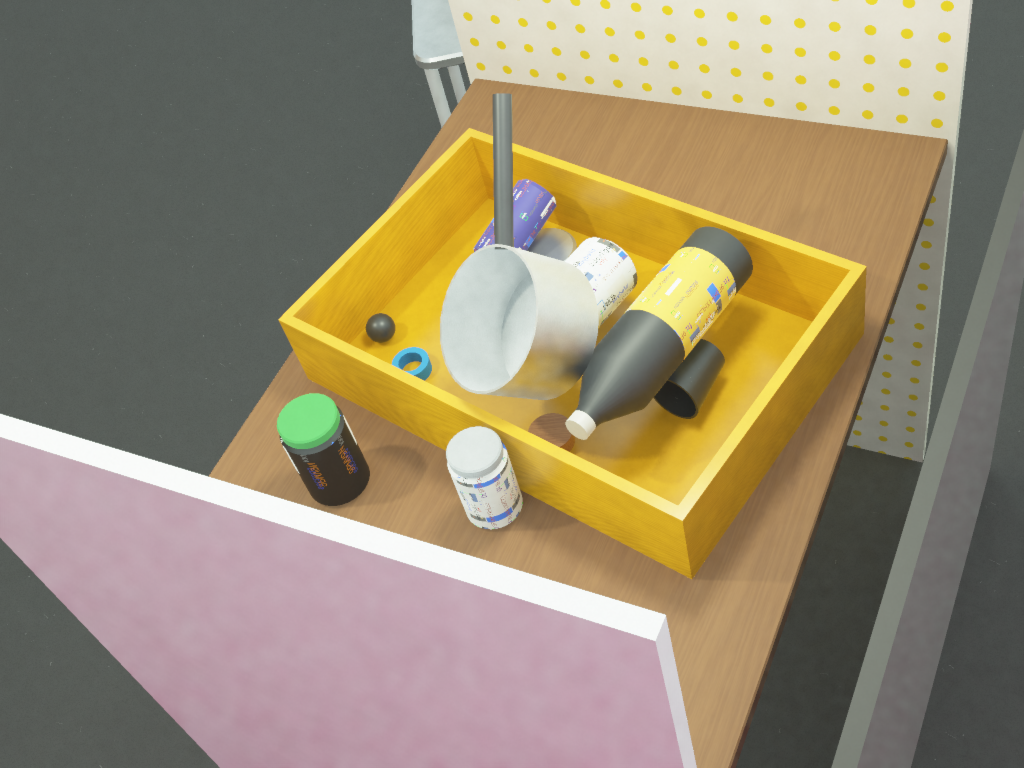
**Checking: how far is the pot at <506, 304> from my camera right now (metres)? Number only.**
1.52

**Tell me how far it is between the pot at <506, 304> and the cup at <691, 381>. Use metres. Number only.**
0.24

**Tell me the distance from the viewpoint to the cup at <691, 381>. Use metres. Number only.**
1.46

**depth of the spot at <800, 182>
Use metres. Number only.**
1.72

